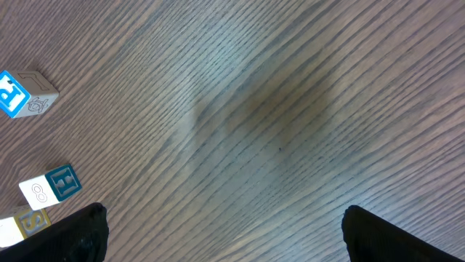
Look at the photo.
Input: Looking at the image, how far left or right of the fingertips is the wooden cube at pixel (23, 221) (centimetres)?
Output: left 21.2 centimeters
Input: How far ahead of the fingertips is the wooden cube at pixel (23, 221), measured along the gripper's pointing direction (centimetres)?
Output: 10.5 centimeters
Input: How far to the left or right of where the gripper is pointing is the blue-faced cube at pixel (27, 93) (centimetres)?
Output: left 17.7 centimeters
